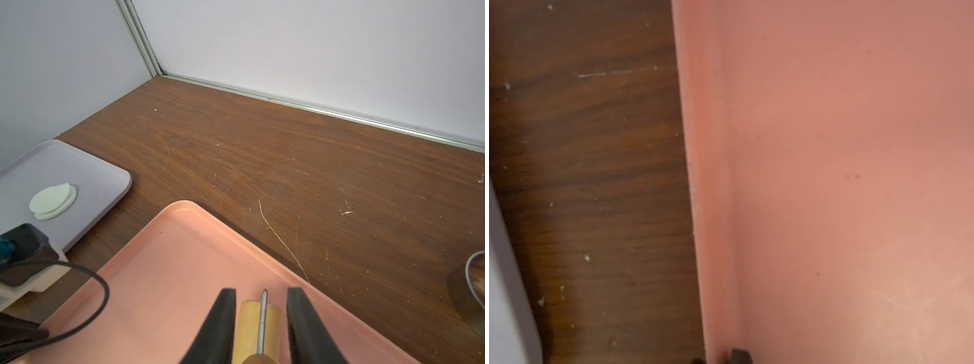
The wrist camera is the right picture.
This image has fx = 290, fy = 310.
Question: From fingertips to the pink tray at (x=704, y=140), what's the distance? Use m. Number only.
Answer: 0.063

